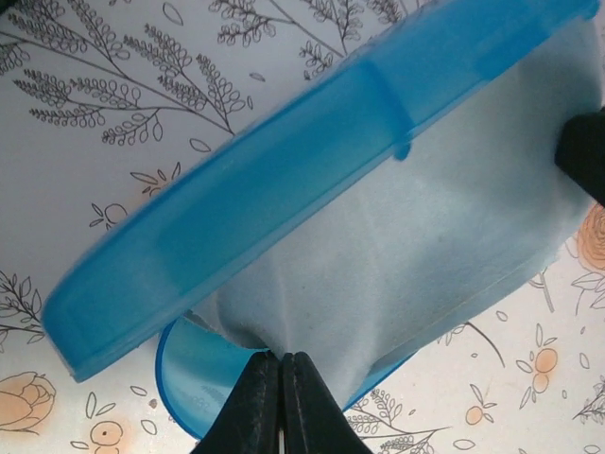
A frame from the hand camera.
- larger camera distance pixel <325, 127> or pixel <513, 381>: pixel <513, 381>
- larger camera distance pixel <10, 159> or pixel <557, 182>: pixel <557, 182>
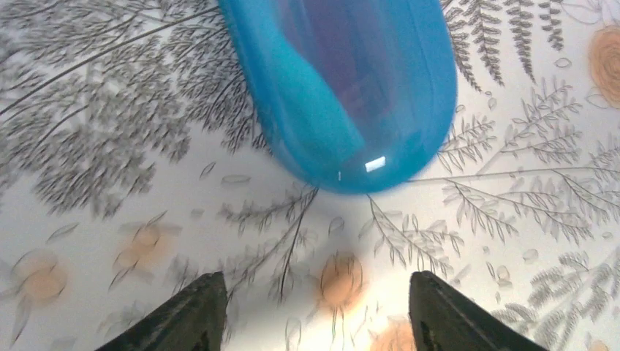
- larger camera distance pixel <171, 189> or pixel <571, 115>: pixel <571, 115>
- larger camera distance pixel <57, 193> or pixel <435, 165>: pixel <435, 165>
